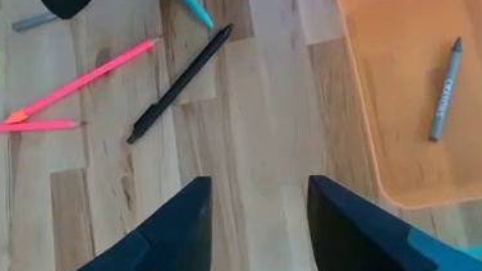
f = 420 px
Looking at a transparency of this image from its reverse side, is the grey crayon at column 443, row 106 to the right or left?
A. right
B. left
B.
After rotating the image 180 degrees, is the teal pen at column 198, row 10 on the right or left of the grey crayon at column 443, row 106?
A. right
B. left
A.
After mirroring the image top-to-bottom, which would appear higher, the teal pen at column 198, row 10 or the grey crayon at column 443, row 106?
A. the teal pen
B. the grey crayon
B.
In top-left-origin pixel coordinates, would checking whether the y of the grey crayon at column 443, row 106 is below the y of the teal pen at column 198, row 10 numerically return true?
A. no
B. yes
A.
